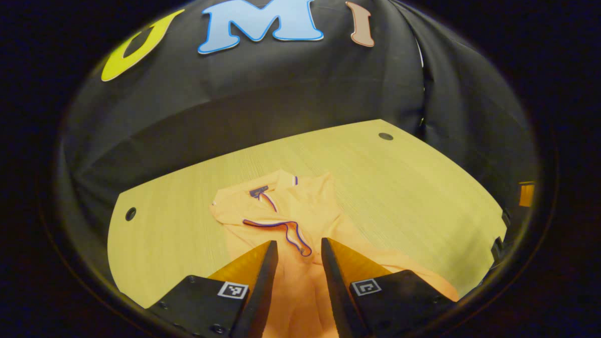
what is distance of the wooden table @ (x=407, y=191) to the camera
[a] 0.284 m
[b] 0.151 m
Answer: a
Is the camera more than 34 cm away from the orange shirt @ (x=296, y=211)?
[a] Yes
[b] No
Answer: b
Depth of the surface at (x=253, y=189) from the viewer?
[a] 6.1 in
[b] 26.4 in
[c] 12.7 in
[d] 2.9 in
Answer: c
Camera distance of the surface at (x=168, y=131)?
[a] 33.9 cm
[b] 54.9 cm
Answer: a
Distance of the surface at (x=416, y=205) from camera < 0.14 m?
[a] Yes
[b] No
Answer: b
